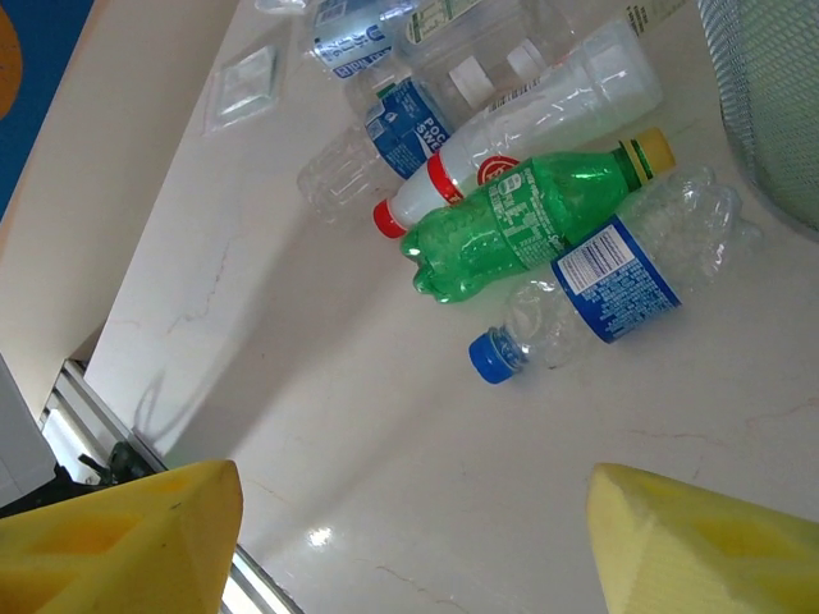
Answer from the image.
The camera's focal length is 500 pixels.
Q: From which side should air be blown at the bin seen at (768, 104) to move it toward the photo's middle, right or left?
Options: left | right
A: right
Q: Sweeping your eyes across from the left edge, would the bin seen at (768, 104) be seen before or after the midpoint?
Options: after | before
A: after
